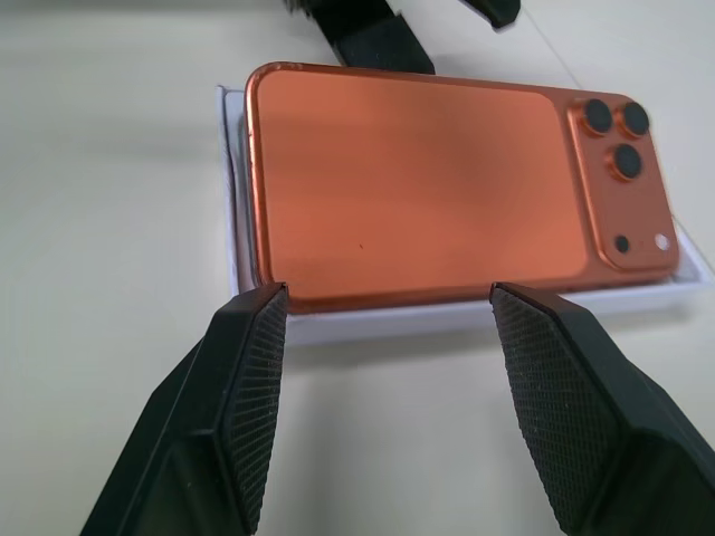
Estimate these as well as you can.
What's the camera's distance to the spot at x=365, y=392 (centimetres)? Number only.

12.5

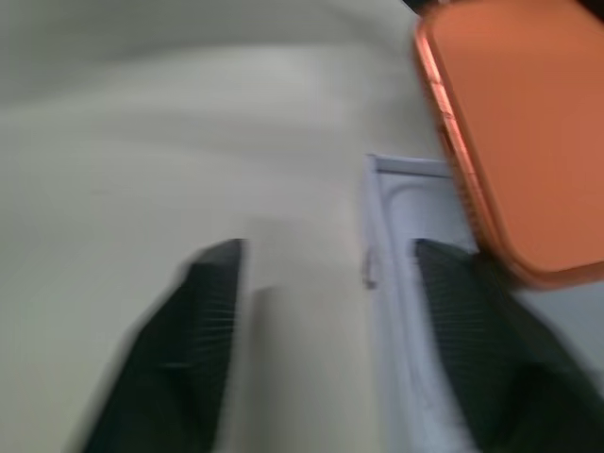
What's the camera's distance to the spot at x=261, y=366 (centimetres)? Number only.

10.3

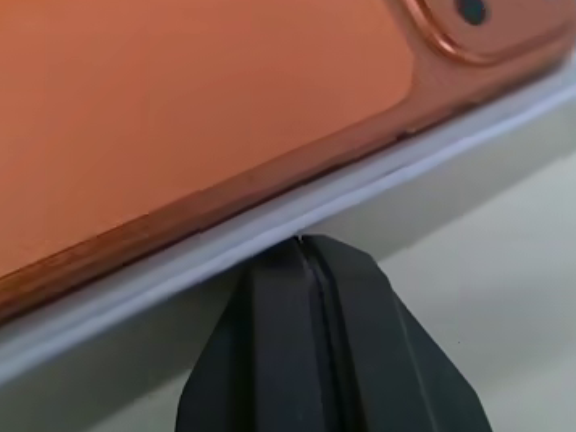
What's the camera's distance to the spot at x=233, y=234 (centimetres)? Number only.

8.1

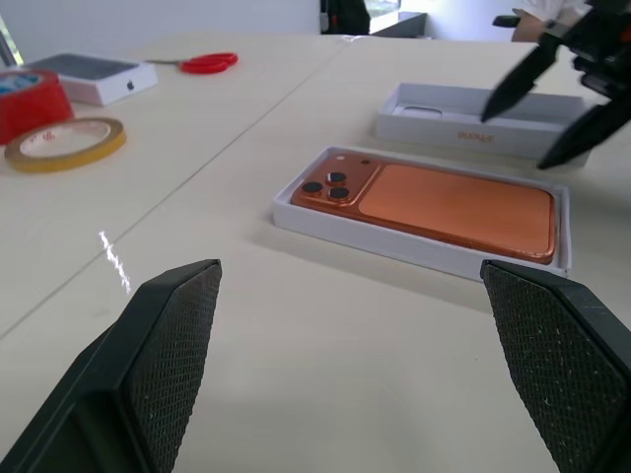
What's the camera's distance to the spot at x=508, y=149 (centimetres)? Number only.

32.4

